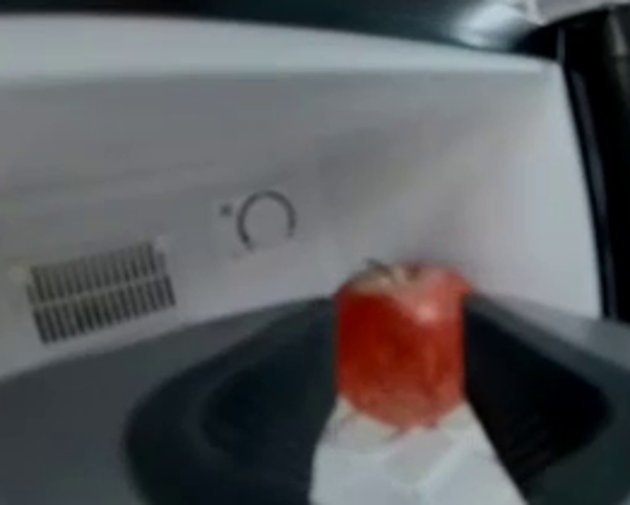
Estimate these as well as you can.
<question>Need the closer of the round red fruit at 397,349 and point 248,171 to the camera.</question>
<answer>The round red fruit at 397,349</answer>
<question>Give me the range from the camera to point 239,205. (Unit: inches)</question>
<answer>10.5 inches</answer>
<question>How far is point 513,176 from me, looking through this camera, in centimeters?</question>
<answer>16.1 centimeters</answer>
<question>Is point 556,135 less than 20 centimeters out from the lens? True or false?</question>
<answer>True</answer>
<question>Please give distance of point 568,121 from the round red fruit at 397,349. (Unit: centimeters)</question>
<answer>13.0 centimeters</answer>
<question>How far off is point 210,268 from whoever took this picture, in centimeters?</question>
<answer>26.2 centimeters</answer>
